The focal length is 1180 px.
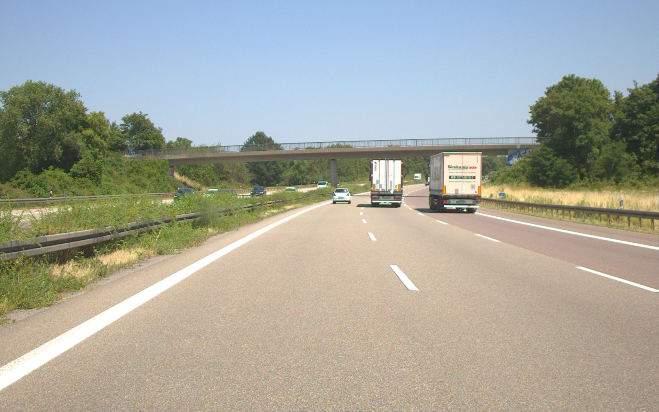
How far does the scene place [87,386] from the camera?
9.17m

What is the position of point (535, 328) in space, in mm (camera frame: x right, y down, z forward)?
(2378, 1435, 13433)

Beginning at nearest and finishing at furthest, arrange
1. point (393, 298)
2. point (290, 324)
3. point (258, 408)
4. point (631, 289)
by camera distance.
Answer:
1. point (258, 408)
2. point (290, 324)
3. point (393, 298)
4. point (631, 289)

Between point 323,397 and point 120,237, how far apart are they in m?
18.6

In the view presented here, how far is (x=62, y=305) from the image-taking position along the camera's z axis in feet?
50.9

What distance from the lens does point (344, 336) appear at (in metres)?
12.4

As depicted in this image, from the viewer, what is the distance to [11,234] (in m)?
18.0

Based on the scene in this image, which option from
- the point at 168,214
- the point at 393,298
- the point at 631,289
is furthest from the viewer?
the point at 168,214

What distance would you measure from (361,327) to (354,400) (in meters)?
4.65

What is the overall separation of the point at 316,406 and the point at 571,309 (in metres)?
7.94

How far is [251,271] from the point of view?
72.6 feet

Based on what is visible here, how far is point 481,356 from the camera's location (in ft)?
36.1

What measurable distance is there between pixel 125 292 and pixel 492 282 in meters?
6.38

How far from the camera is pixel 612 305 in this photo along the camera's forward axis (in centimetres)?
1621

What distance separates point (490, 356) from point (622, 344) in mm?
1846

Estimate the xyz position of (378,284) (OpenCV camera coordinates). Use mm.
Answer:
(826, 1342, 19189)

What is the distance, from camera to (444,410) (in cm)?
828

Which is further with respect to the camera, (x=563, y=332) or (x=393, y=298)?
(x=393, y=298)

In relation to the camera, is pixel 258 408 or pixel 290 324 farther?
pixel 290 324

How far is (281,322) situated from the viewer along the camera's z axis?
45.0ft

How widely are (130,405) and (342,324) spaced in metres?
5.38

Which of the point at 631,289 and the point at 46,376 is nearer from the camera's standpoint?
the point at 46,376

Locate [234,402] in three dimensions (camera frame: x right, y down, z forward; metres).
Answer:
(-0.68, 1.45, 8.54)
